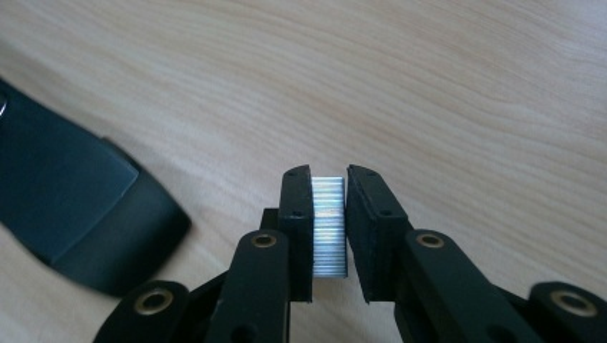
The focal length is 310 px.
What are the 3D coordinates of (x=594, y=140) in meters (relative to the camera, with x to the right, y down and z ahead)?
(0.141, -0.015, 0.150)

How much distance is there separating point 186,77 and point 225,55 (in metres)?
0.025

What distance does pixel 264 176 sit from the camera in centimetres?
14.2

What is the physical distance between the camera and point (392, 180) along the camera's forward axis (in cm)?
14.1

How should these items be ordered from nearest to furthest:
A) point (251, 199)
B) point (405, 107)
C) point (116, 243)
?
point (116, 243), point (251, 199), point (405, 107)

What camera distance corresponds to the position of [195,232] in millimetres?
131

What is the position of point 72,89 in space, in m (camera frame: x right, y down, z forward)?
(-0.123, -0.044, 0.164)

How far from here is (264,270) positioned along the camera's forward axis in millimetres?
60

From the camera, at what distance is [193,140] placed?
15.0 cm

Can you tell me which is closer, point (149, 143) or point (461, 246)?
point (461, 246)

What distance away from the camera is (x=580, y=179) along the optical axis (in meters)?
0.141

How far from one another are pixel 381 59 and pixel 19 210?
0.180 metres

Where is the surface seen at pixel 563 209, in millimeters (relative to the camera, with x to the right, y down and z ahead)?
(114, 17, 135)

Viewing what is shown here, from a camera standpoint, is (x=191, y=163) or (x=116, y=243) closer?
(x=116, y=243)

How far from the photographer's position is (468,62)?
0.562ft

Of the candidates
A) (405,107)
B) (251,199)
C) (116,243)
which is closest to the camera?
(116,243)

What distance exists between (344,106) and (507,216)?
0.292 ft

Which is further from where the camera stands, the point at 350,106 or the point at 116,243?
the point at 350,106

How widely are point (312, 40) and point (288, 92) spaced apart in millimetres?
40

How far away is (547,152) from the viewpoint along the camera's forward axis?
0.147 metres

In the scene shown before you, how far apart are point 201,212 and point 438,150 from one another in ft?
0.370

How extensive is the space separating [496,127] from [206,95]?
14.7 centimetres

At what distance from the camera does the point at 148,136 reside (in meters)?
0.151
